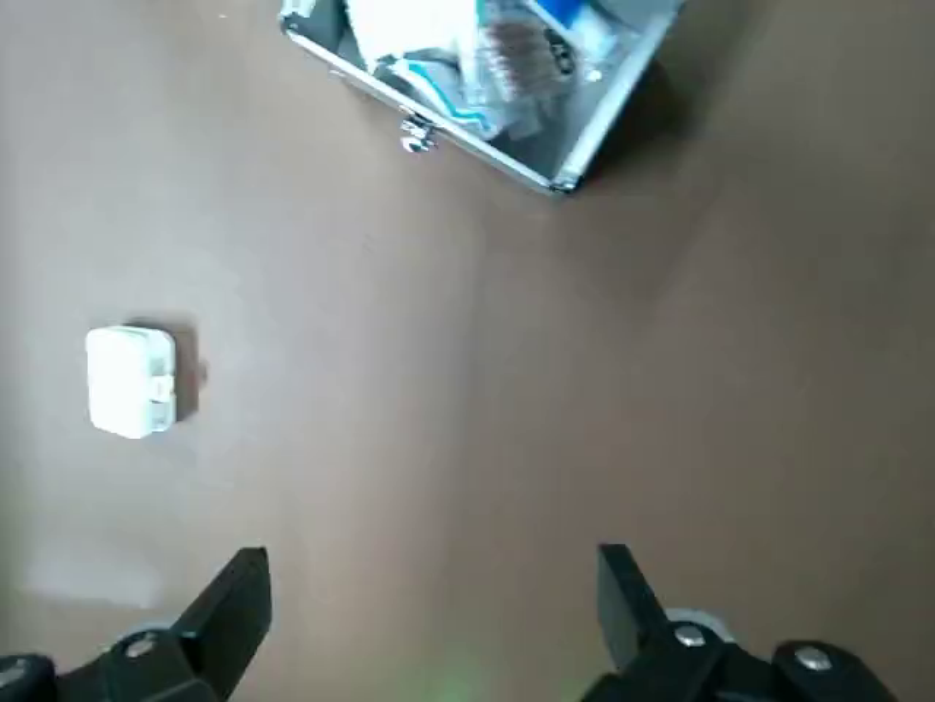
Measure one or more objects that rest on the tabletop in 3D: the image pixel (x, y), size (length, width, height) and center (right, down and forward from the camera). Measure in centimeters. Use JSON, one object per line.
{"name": "small white plastic box", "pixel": [130, 369], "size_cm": [11.1, 7.5, 4.7], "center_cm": [-34.8, 2.8, 59.1]}

